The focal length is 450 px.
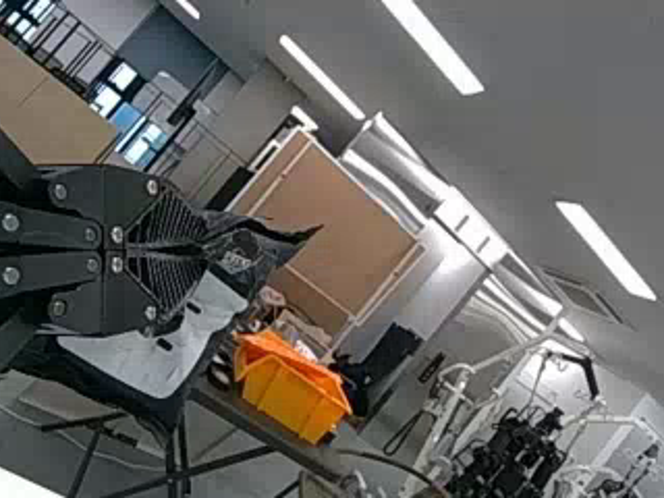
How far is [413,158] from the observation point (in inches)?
175.55

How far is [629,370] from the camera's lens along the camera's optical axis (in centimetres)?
576.4

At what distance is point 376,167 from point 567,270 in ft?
7.414

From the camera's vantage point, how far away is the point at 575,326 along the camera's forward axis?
583.4 centimetres

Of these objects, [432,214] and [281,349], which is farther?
[432,214]

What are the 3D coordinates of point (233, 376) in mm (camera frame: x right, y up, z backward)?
(-279, -364, -1293)

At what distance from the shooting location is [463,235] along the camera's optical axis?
435.3 cm

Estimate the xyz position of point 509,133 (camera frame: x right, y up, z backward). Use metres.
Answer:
(1.283, 0.833, -3.198)

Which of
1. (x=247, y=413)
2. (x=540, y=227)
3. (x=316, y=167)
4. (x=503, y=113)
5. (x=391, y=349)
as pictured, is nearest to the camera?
(x=247, y=413)

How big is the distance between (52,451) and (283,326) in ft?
3.287

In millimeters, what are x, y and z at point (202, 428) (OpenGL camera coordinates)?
(-627, -871, -2203)

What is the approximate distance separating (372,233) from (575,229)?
5.531 feet

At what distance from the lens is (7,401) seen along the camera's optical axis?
5.913 ft

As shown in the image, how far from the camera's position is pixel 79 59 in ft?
19.217

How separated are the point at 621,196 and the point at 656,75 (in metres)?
1.099

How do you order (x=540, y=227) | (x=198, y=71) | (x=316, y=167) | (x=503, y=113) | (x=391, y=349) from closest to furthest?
1. (x=503, y=113)
2. (x=316, y=167)
3. (x=540, y=227)
4. (x=391, y=349)
5. (x=198, y=71)

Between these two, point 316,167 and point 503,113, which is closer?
point 503,113

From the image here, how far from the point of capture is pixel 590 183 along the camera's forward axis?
2.988 m

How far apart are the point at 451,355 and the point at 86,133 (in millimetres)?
3888

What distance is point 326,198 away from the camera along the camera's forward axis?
348.5 centimetres

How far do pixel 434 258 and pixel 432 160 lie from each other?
1401mm

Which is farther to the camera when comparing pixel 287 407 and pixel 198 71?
pixel 198 71

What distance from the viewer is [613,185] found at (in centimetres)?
281.4
